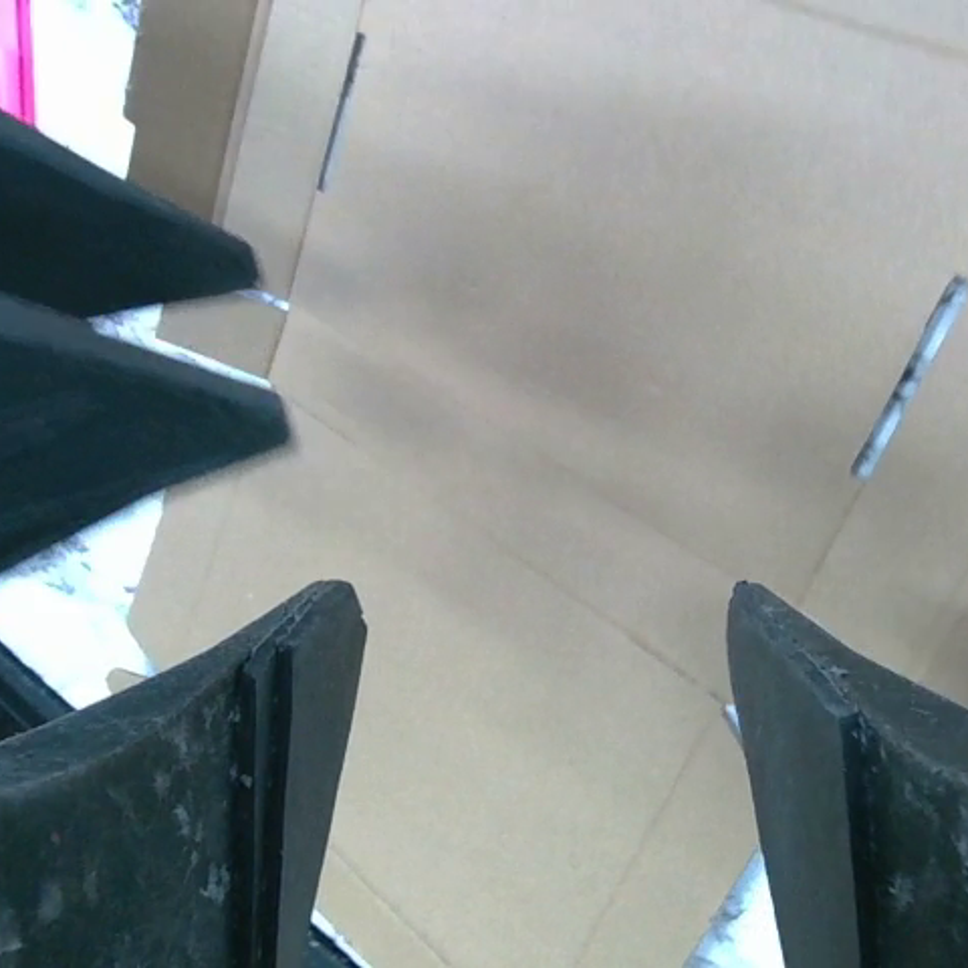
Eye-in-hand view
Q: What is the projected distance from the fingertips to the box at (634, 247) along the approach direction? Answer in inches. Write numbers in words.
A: five inches
